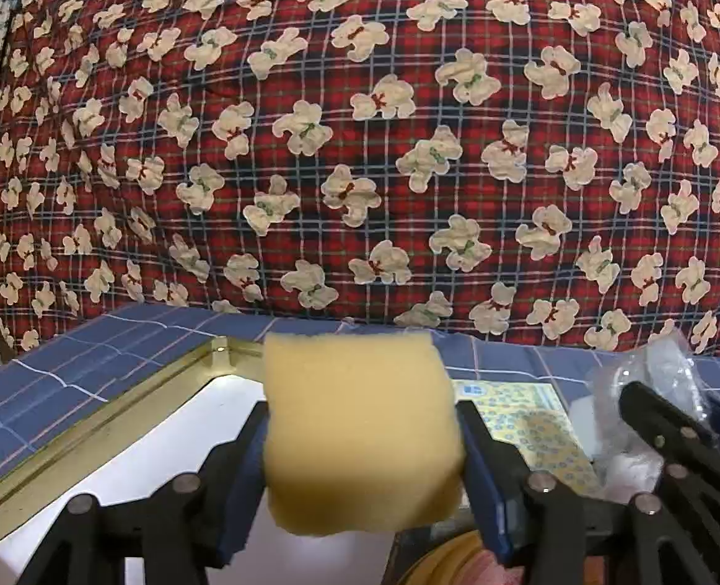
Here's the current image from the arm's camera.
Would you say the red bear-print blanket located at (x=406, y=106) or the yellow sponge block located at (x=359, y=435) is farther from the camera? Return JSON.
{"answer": "red bear-print blanket"}
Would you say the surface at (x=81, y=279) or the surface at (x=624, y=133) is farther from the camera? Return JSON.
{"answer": "surface at (x=81, y=279)"}
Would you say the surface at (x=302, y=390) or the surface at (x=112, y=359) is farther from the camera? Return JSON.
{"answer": "surface at (x=112, y=359)"}
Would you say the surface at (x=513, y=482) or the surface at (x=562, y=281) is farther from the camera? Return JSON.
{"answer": "surface at (x=562, y=281)"}
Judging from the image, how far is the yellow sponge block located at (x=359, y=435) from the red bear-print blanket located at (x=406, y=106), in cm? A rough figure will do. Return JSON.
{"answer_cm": 40}
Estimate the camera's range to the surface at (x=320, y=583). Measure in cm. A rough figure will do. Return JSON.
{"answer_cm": 14}
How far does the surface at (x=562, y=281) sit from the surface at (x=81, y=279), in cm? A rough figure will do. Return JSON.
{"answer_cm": 81}
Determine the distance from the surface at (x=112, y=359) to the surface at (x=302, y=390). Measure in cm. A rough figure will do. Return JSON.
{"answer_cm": 37}
